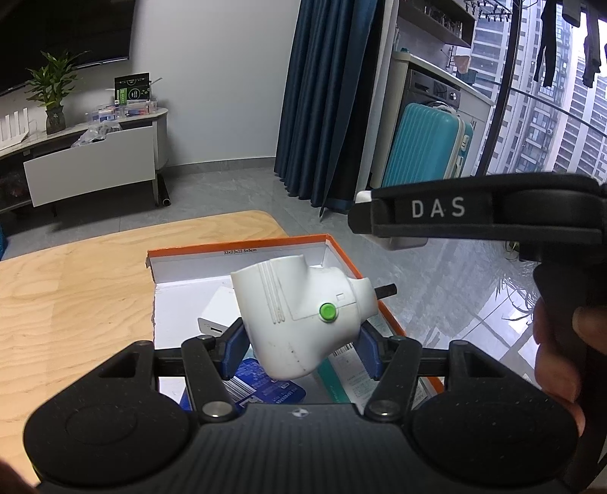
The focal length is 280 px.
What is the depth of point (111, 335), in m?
0.222
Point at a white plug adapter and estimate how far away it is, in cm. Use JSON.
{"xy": [300, 315], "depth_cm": 12.2}
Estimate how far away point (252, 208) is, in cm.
122.7
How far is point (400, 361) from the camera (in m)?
0.085
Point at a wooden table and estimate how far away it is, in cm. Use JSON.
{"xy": [76, 289], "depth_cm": 25.5}
